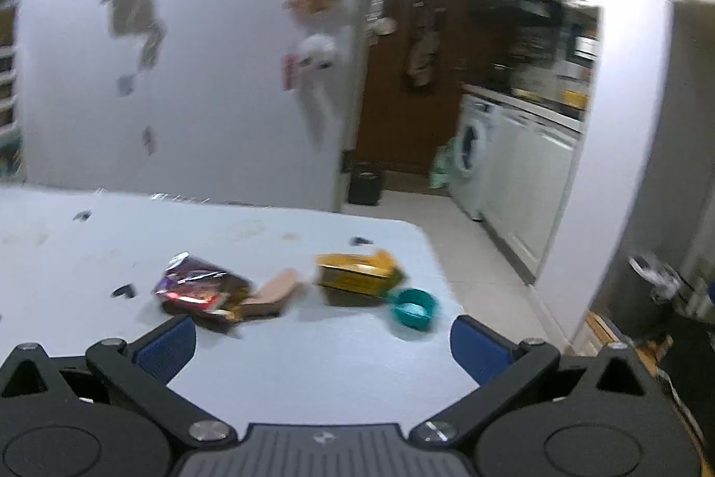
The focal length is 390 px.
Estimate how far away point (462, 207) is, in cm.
277.3
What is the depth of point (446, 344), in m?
0.359
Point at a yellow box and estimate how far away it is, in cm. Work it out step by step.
Position in the image: (358, 273)
Opposite edges: (318, 276), (403, 272)
Apparent size = √((403 - 318)² + (276 - 272)²) = 85 px
True size ≈ 9.4 cm
Depth = focal length × true size / apparent size = 390 × 9.4 / 85 = 43.1 cm
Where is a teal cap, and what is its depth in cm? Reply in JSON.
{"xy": [413, 307], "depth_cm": 39.9}
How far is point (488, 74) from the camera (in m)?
2.622
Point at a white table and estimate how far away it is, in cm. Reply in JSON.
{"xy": [65, 265], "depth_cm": 40.1}
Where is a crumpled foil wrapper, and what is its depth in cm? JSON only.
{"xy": [200, 288], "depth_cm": 36.0}
